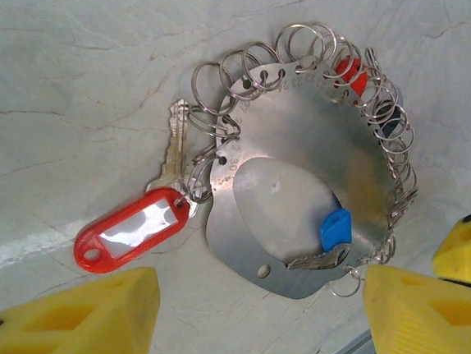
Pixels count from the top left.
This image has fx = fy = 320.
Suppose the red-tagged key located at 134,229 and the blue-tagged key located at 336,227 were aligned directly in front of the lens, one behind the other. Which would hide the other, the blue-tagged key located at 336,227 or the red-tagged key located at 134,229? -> the red-tagged key
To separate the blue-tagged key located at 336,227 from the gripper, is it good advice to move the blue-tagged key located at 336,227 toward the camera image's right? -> yes
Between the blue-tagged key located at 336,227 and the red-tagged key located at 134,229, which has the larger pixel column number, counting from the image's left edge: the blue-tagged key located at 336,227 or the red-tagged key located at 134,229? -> the blue-tagged key
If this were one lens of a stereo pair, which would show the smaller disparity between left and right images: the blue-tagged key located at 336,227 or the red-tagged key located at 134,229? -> the blue-tagged key
